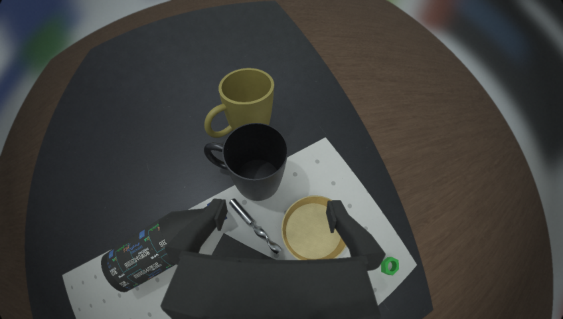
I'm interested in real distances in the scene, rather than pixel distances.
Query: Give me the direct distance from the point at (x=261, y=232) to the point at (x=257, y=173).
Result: 9.2 cm
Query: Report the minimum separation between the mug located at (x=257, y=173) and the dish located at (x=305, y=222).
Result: 3.0 cm
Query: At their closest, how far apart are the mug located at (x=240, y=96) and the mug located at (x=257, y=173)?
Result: 2.9 cm
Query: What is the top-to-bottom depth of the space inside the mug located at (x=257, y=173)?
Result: 8.9 cm
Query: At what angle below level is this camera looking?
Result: 62 deg
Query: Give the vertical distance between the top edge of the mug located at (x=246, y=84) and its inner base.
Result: 8.9 cm
